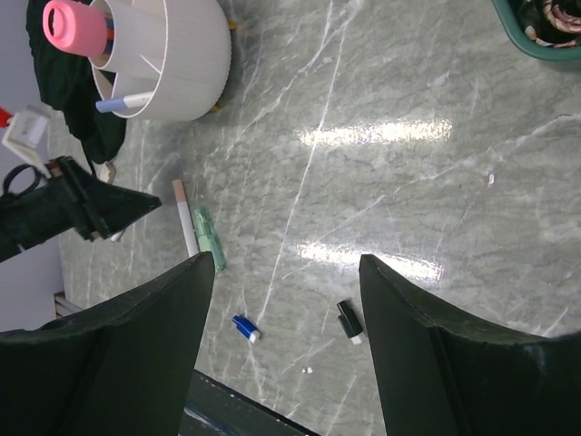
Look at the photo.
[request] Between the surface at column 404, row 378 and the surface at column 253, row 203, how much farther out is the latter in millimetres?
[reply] 318 mm
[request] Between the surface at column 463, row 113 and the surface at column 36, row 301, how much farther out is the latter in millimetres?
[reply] 544 mm
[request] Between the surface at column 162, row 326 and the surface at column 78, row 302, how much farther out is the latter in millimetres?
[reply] 665 mm
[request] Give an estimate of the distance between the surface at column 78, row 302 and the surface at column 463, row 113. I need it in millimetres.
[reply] 817 mm
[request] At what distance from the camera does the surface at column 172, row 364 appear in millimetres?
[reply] 102 mm
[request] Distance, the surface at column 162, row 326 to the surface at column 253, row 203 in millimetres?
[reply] 313 mm
